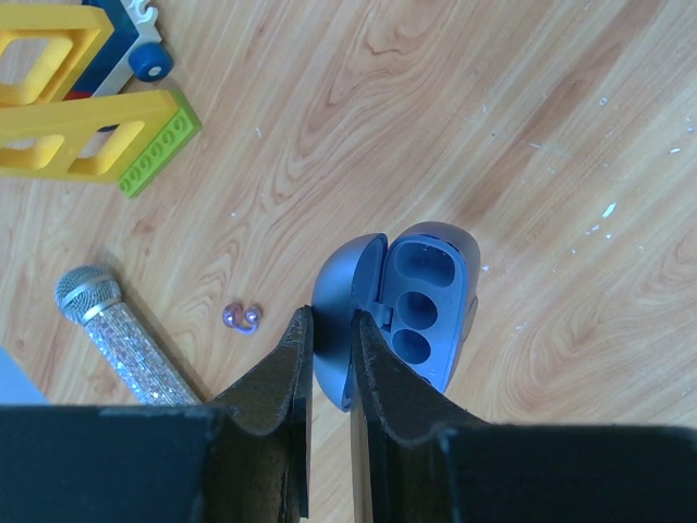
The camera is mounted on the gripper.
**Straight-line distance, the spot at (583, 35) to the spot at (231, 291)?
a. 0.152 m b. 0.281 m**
b

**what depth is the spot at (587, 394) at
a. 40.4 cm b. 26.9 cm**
b

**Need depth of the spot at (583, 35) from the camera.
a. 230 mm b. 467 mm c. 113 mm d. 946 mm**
a

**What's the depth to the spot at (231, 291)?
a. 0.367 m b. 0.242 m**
a

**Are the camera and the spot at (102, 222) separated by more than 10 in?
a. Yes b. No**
a

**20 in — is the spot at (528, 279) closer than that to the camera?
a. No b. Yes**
b

